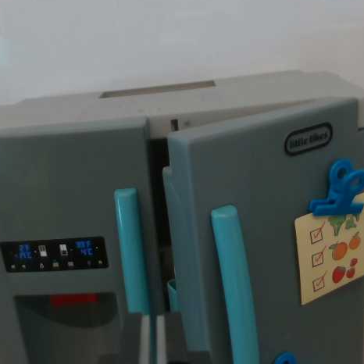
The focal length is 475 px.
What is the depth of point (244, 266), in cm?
33.7
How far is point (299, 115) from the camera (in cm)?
36.6
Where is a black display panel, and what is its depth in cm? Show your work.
Pixel: (54, 255)
Edges: (2, 258), (105, 251)
Apparent size = √((105 - 2)² + (258 - 251)²) = 103 px
Actual size ≈ 9.3 cm
Depth = focal length · actual size / apparent size = 475 · 9.3 / 103 = 42.9 cm
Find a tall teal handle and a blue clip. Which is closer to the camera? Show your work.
Tall teal handle: pixel (236, 289), depth ≈ 33.5 cm
Blue clip: pixel (340, 184), depth ≈ 38.1 cm
Comparison: 33.5 < 38.1
Closer: tall teal handle
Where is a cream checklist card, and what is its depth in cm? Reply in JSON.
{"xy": [336, 247], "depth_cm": 39.6}
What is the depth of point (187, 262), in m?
0.354
